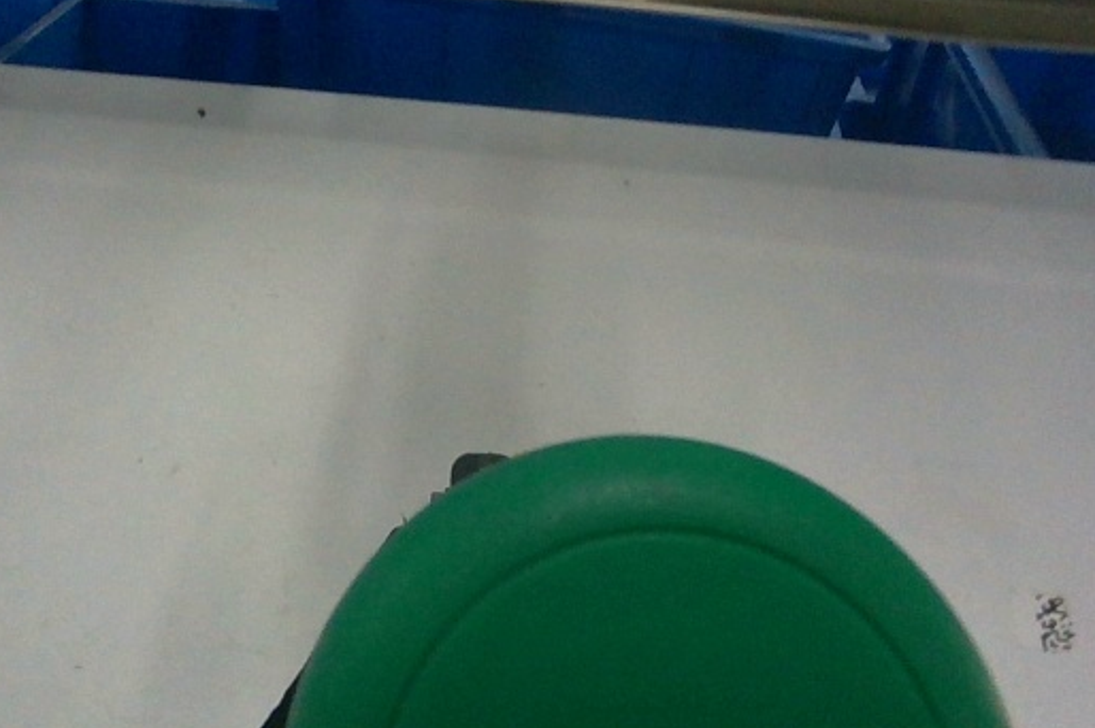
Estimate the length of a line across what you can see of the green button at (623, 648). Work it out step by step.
Real span ≈ 5.5 cm
Edge pixels: (316, 648), (976, 648)
Span in pixels = 976 − 316 = 660 px
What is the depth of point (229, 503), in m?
0.291
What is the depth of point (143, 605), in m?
0.268
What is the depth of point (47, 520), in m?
0.286
